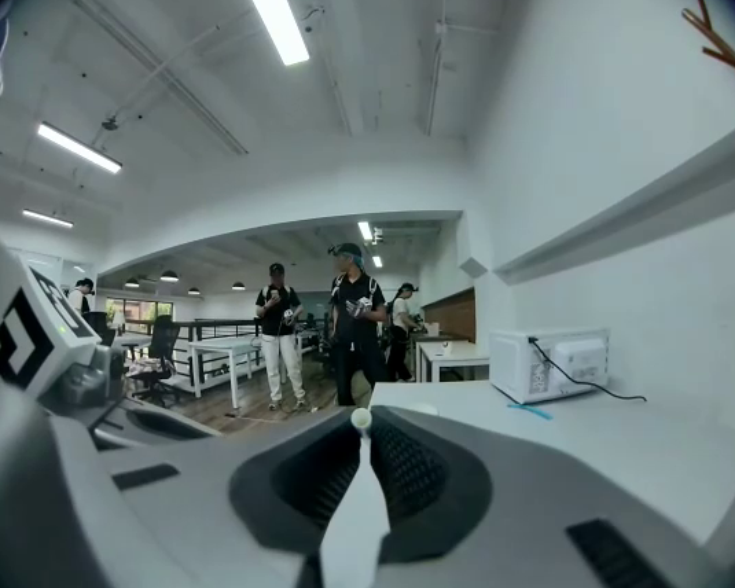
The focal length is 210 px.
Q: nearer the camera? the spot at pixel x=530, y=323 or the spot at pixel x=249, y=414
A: spot at pixel x=530, y=323
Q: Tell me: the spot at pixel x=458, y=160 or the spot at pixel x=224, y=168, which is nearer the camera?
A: spot at pixel x=458, y=160
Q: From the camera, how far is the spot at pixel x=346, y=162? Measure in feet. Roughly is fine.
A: 7
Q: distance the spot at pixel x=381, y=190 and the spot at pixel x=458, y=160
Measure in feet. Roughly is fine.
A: 3
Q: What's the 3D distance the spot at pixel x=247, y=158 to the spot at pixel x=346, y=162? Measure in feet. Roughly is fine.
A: 5
